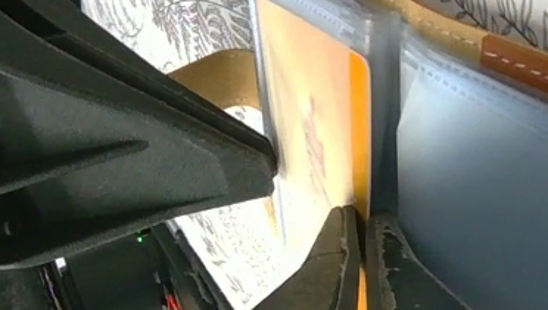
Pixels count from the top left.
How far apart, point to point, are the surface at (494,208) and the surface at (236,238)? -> 21.4 cm
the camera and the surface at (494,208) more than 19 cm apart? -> no
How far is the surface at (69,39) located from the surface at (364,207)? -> 8.9 cm
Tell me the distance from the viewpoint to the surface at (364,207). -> 14.0 cm
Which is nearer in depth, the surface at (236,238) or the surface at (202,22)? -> the surface at (202,22)
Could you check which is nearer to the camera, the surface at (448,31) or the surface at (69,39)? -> the surface at (448,31)
